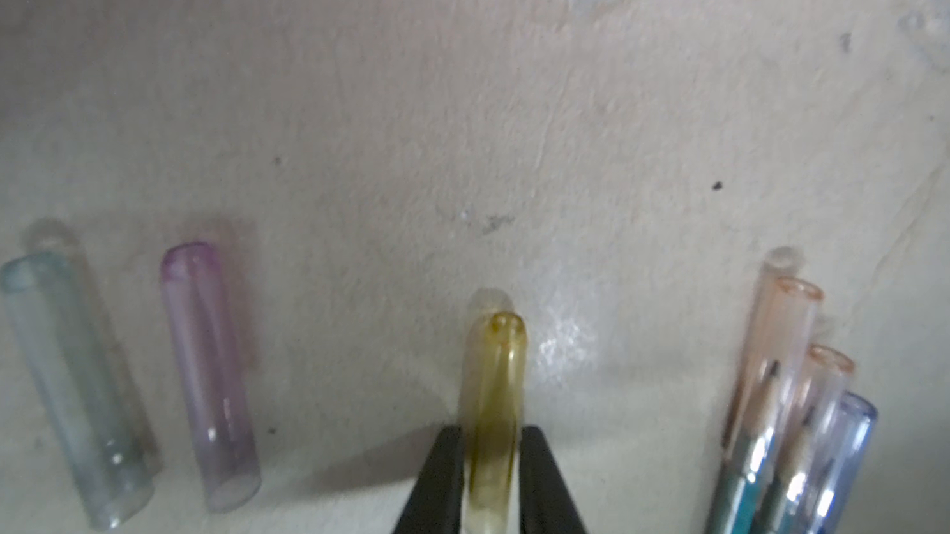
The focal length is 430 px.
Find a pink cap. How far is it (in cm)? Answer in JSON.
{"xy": [209, 374], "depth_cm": 7.9}
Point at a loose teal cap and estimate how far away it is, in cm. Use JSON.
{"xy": [75, 392], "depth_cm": 7.9}
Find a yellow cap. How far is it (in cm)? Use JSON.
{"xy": [493, 365], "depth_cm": 8.9}
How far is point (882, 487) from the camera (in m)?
0.120
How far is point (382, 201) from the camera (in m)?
0.081
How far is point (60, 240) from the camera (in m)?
0.074
